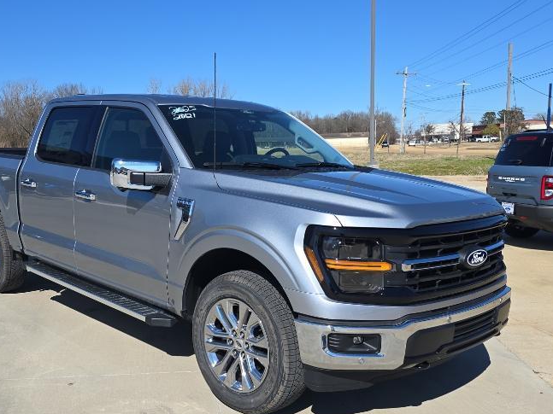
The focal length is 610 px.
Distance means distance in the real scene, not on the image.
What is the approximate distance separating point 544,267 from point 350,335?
6.01 meters

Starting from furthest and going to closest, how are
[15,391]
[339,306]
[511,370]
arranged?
[511,370] → [15,391] → [339,306]

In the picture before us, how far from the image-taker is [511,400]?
409cm

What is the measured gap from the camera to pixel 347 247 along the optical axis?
3.28 metres

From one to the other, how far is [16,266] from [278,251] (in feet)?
12.5

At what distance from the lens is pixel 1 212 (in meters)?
6.06

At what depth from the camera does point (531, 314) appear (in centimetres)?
609

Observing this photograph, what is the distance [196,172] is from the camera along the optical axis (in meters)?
4.04

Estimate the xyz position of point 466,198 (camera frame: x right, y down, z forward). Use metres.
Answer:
(1.16, -0.05, 3.88)

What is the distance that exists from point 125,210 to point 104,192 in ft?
1.00

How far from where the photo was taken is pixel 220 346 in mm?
3751

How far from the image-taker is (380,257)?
3291 millimetres

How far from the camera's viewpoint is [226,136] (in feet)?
15.0

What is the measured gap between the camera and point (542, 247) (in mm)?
10035

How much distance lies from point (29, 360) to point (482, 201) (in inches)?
135

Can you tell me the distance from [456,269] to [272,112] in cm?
235

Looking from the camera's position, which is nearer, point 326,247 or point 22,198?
point 326,247

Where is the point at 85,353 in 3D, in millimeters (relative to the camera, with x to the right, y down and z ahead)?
(-1500, 1152, 4614)

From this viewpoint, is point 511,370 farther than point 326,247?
Yes

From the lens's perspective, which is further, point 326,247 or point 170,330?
point 170,330

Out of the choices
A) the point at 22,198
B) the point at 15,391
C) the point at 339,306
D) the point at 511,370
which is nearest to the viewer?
the point at 339,306

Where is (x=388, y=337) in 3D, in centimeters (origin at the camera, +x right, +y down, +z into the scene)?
(58, 69, 323)

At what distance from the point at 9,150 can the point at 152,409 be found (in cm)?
451
